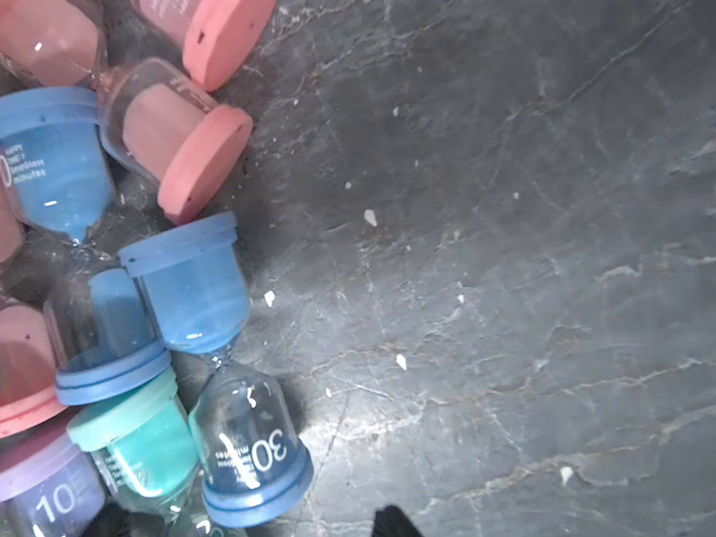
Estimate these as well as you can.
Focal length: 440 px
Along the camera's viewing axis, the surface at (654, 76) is 19 cm out.
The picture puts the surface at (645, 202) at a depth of 19 cm.
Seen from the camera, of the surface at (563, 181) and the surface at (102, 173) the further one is the surface at (563, 181).
